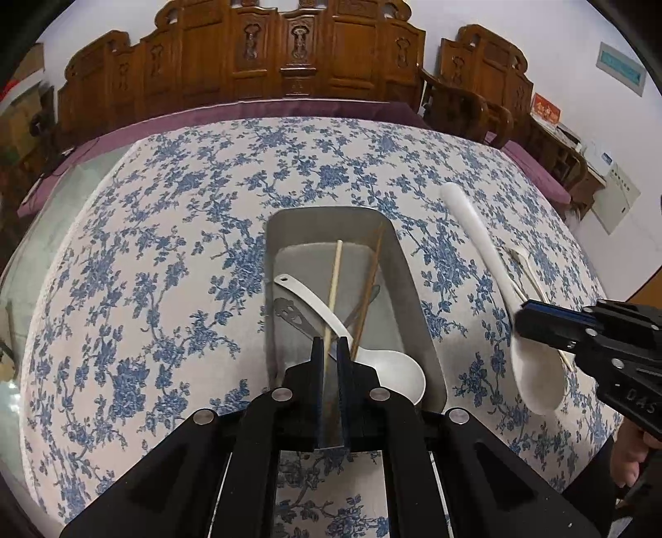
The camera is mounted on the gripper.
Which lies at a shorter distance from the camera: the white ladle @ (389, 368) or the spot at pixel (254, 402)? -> The spot at pixel (254, 402)
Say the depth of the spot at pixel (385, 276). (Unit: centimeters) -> 26.7 centimeters
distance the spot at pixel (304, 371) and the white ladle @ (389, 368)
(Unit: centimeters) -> 12.6 centimeters
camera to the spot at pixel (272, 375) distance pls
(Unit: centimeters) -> 19.9 centimeters
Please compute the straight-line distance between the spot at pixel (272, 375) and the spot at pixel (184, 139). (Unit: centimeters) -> 53.0 centimeters
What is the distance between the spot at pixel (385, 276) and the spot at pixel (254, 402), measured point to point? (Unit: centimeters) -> 21.4 centimeters
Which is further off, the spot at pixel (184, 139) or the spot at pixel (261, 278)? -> The spot at pixel (184, 139)
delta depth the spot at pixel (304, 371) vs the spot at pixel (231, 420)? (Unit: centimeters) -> 2.7 centimeters
